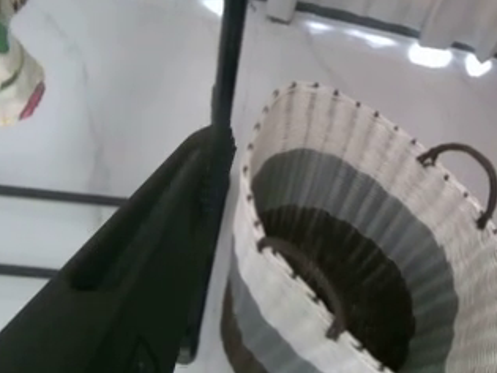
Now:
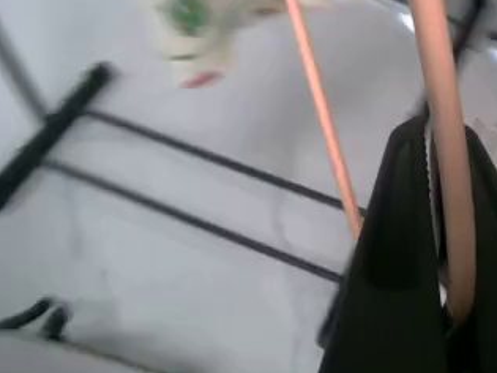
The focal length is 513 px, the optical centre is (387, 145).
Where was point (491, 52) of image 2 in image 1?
[307, 25]
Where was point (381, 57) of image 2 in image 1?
[188, 46]
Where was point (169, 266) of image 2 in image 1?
out of view
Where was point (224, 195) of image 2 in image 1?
[27, 229]
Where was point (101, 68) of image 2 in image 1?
out of view
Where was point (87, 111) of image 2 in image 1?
out of view
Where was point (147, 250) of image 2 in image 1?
out of view
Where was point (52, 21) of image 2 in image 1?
out of view
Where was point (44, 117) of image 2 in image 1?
out of view
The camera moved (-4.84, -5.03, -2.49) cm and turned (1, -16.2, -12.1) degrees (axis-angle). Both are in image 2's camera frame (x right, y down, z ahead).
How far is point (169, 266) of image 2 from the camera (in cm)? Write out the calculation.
In image 1: out of view, so can't triangulate
Depth by eye ≈ 102.0 cm
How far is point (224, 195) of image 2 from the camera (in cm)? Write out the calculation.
In image 1: (27, 229)
Lens distortion: too large to triangulate
Depth by eye ≈ 112.8 cm
